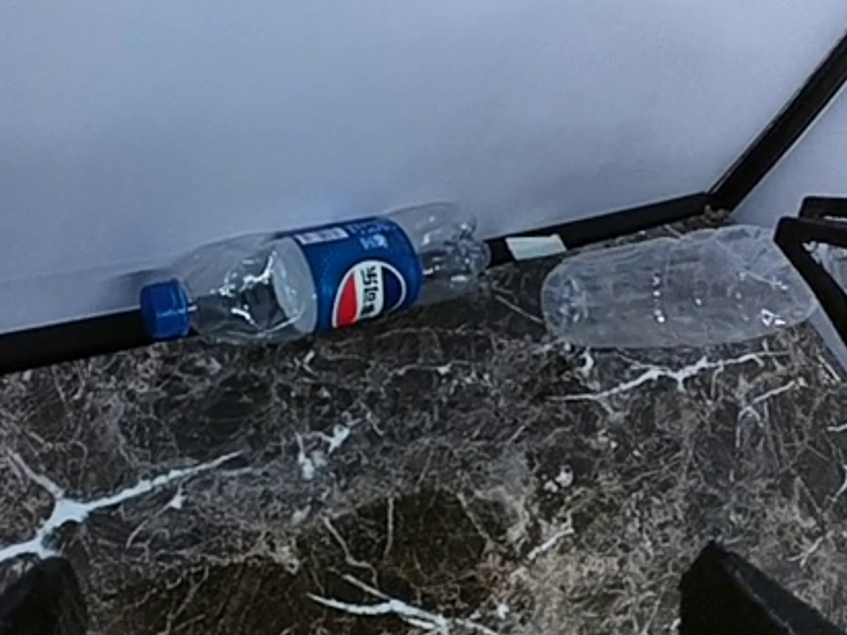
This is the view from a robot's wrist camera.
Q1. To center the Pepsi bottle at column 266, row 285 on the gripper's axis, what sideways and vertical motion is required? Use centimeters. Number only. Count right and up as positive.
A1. -6.2, -10.3

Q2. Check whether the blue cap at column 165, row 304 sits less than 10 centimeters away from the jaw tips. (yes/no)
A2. no

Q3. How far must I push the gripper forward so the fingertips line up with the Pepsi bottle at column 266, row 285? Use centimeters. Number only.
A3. 28.4

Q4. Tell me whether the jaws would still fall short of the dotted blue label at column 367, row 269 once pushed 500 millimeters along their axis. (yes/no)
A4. no

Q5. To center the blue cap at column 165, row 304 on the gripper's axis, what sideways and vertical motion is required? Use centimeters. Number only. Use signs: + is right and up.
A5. -11.5, -10.3

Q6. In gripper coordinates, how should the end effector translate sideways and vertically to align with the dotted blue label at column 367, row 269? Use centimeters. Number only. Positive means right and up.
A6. -0.6, -11.0

